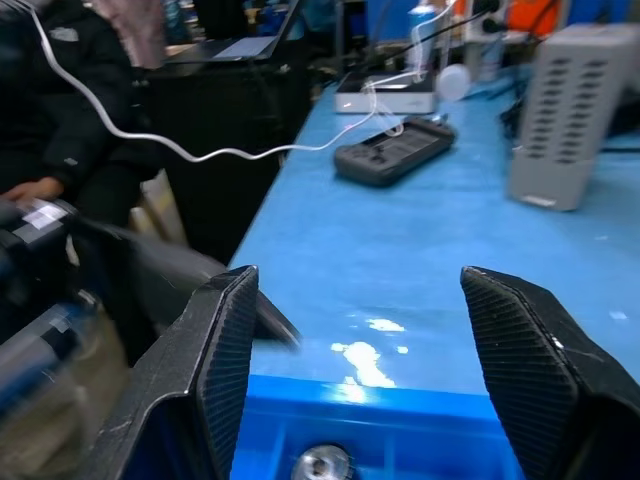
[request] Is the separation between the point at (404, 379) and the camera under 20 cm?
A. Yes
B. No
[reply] B
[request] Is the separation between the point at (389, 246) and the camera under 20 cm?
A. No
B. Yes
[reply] A
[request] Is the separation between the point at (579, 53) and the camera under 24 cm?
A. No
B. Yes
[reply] A
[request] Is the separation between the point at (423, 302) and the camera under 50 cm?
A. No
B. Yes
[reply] B
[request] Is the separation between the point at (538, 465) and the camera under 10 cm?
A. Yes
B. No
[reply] A
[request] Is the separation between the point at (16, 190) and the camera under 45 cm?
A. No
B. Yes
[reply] A
